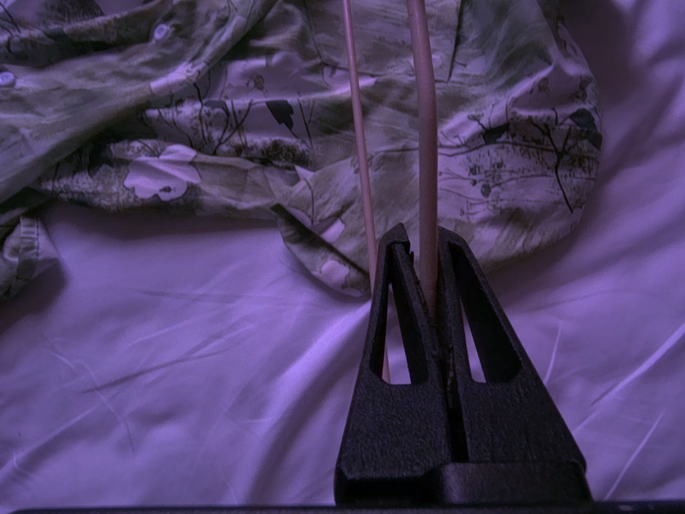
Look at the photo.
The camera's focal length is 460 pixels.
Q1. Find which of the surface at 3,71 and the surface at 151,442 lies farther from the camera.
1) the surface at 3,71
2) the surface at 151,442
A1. 1

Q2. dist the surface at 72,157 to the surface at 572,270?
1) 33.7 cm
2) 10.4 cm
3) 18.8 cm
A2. 1

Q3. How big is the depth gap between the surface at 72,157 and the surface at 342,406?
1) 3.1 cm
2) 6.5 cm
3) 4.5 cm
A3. 3

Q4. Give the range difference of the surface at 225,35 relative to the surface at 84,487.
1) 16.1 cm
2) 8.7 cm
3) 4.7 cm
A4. 3

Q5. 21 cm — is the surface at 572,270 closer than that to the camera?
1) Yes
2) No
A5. 2

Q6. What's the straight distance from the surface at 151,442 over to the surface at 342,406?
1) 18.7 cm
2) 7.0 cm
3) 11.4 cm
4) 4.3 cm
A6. 3

